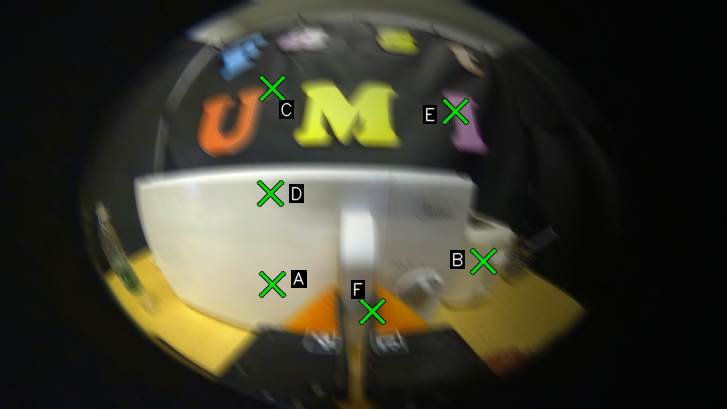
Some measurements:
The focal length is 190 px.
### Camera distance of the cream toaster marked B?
8.5 in.

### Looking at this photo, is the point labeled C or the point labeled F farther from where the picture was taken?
The point labeled C.

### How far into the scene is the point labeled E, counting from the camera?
21.7 in.

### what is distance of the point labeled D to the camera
4.5 in.

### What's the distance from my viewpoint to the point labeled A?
5.0 in.

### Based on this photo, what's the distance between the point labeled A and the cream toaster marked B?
10.7 in.

